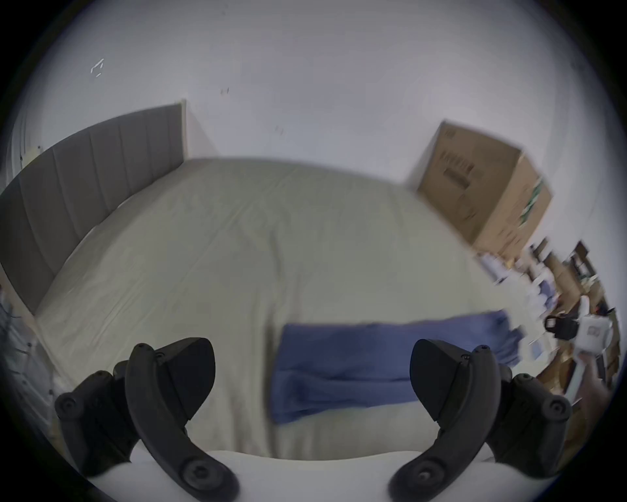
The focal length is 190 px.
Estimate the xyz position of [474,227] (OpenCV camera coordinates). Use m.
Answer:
(0.692, -0.104, 0.601)

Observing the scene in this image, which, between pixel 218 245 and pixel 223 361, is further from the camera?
pixel 218 245

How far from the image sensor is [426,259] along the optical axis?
19.34 inches

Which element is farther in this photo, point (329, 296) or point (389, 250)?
point (389, 250)

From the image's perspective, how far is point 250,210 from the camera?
517 mm

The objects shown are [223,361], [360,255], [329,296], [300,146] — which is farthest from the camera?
[300,146]

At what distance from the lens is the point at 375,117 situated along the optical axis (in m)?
0.796

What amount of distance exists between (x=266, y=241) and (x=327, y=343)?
267 mm

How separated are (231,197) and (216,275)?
33.3cm

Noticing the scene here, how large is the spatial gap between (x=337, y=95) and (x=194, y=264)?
0.987 metres

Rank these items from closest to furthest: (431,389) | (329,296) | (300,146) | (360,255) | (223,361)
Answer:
(431,389)
(223,361)
(329,296)
(360,255)
(300,146)

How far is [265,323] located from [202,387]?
22.7 centimetres

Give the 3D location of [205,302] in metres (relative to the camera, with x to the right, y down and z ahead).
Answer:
(-0.191, 0.090, 0.284)

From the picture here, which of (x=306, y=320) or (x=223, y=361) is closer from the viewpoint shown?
(x=223, y=361)

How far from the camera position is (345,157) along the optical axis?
3.165 feet

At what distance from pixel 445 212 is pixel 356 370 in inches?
36.16

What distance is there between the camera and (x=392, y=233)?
55.7cm

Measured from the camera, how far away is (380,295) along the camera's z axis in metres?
0.367

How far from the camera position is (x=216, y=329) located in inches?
10.05

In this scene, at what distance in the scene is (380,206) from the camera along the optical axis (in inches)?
27.53

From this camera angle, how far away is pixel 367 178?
0.967m

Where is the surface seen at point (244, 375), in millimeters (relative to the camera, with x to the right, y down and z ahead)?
(-99, 175, 215)

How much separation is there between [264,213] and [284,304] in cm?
29.4
